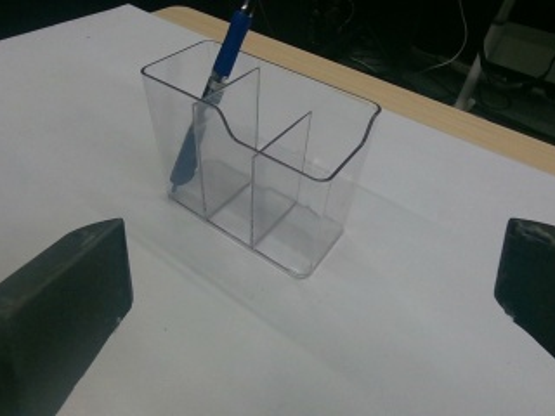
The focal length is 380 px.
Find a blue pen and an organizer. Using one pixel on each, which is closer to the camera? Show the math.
Blue pen: at (184, 169), depth: about 24.5 cm
Organizer: at (233, 184), depth: about 22.0 cm
Depths: 22.0 < 24.5
Closer to the camera: organizer
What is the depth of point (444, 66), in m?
1.819
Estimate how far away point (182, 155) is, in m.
0.235
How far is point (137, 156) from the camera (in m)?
0.319
